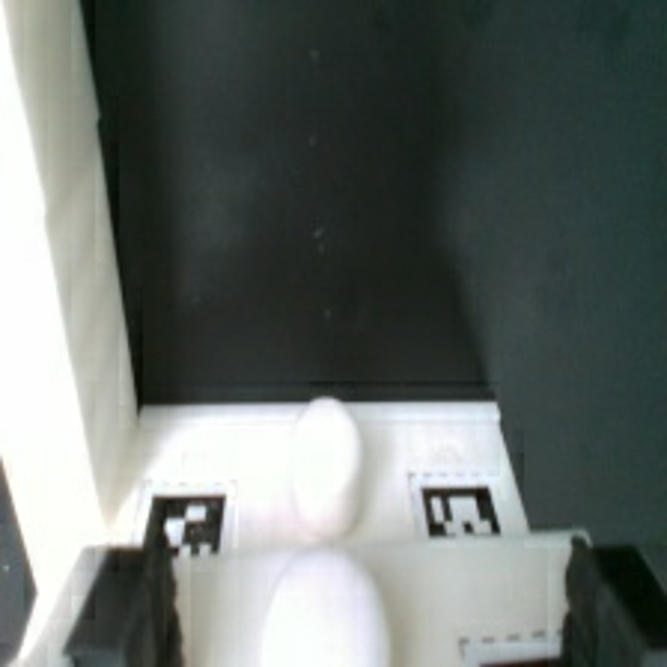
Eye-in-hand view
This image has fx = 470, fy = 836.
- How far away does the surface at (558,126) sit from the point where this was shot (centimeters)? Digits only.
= 12.5
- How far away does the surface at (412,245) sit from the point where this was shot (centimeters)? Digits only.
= 13.4
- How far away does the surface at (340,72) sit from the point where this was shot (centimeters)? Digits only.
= 11.7
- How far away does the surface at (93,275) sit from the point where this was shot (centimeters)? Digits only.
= 11.6
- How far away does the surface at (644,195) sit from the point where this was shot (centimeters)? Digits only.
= 13.3
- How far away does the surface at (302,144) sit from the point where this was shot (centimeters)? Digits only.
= 12.2
